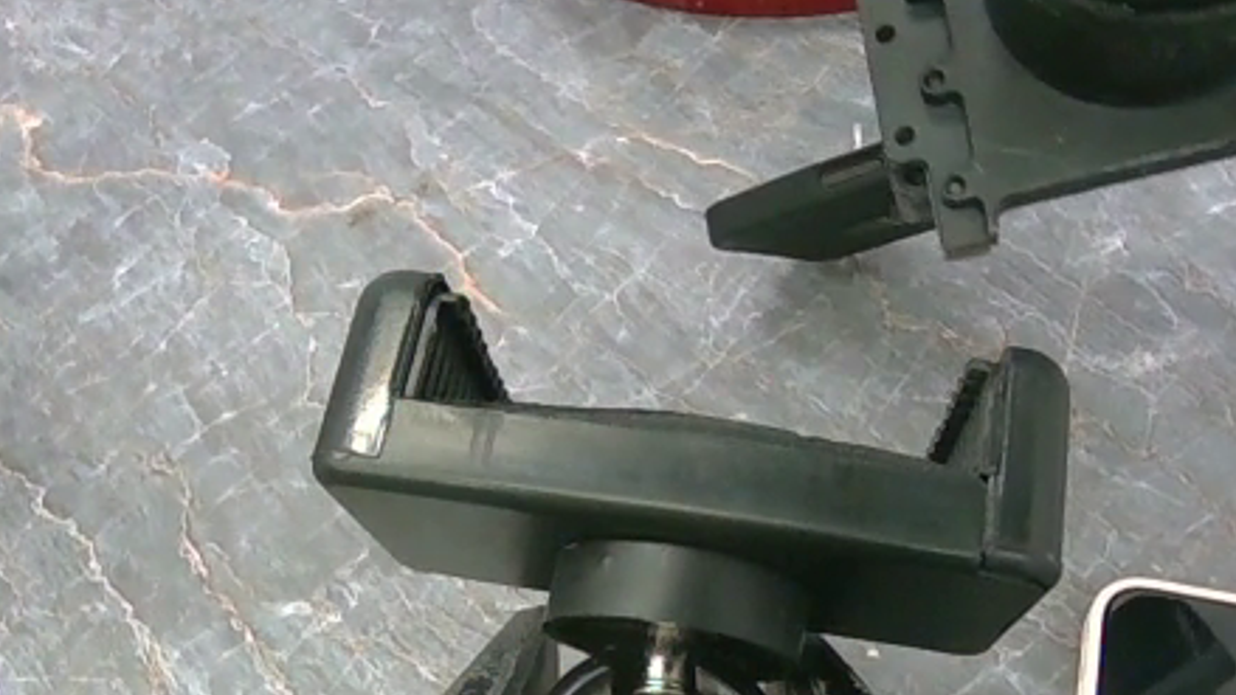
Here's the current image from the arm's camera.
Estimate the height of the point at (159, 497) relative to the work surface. 0 in
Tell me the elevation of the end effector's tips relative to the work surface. 6 in
